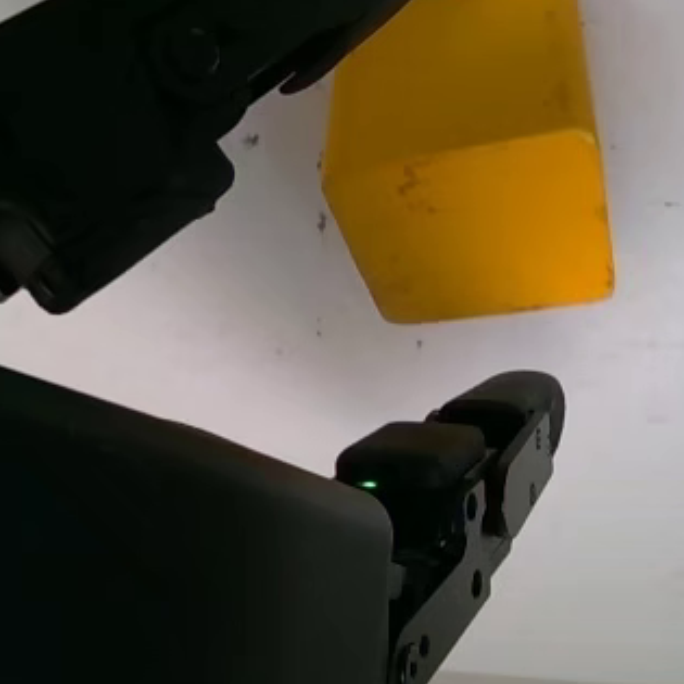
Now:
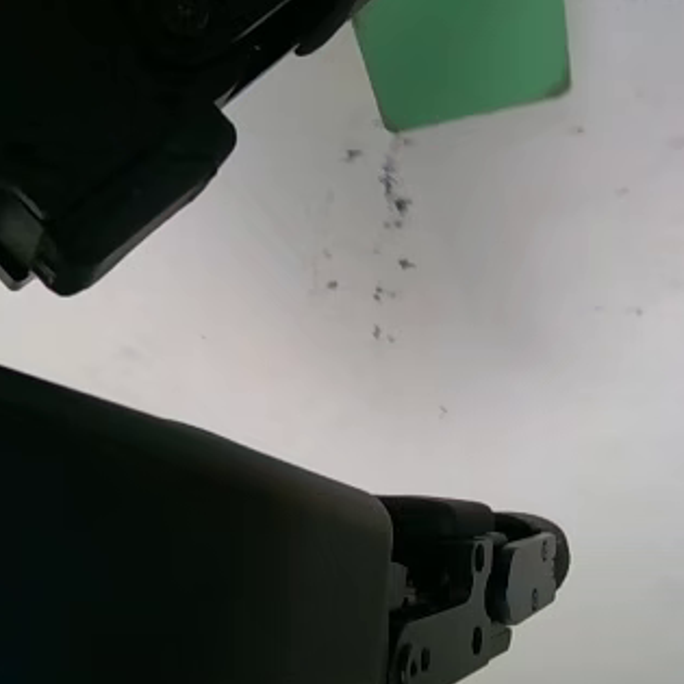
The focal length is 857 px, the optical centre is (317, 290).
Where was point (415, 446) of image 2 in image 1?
[377, 388]
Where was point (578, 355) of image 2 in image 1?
[624, 275]
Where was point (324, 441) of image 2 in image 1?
[251, 375]
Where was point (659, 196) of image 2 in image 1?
out of view
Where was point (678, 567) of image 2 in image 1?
out of view
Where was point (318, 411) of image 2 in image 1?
[240, 333]
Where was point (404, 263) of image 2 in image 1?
hidden
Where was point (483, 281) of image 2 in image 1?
hidden
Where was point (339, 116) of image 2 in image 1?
out of view
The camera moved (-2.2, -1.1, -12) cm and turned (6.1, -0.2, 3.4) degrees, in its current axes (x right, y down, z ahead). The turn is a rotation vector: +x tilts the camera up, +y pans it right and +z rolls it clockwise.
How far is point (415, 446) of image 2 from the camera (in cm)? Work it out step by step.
Match in image 1: (377, 388)
Lens distortion: small
Without the rotation = (377, 388) rotated by (-6.1, 0.2, -3.4) degrees = (390, 478)
Shift in y = 478 - 446 = 32 px
Pixels from centre = 478 - 290 = 188 px
Depth = (focal length × move down - pixels from centre × move ahead) / shift = (857 × (-1.1) - 188 × (-12)) / 32 = (-942.7 - (-2256)) / 32 = 1313.3 / 32 = 41.0 cm
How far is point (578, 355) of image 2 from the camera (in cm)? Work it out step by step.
Match in image 1: (624, 275)
Lens distortion: small
Without the rotation = (624, 275) rotated by (-6.1, 0.2, -3.4) degrees = (629, 348)
Shift in x = 629 - 578 = 51 px
Pixels from centre = 629 - 317 = 312 px
Depth = (focal length × move right - pixels from centre × move ahead) / shift = (857 × (-2.2) - 312 × (-12)) / 51 = (-1885.4 - (-3744)) / 51 = 1858.6 / 51 = 36.4 cm
